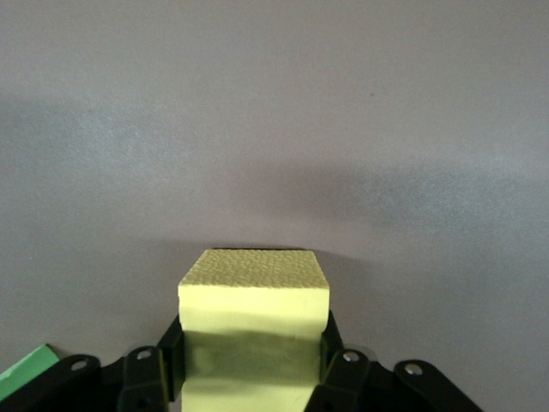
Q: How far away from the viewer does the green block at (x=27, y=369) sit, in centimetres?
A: That's 17.9 centimetres.
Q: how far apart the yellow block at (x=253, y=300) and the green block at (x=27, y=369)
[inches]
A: It comes to 5.7 inches.
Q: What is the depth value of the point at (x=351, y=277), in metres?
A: About 0.195 metres from the camera.
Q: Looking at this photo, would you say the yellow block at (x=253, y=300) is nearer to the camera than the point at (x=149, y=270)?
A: Yes
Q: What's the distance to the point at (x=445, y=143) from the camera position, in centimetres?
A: That's 18.6 centimetres.
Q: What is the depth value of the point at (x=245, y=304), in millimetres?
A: Around 130 millimetres.
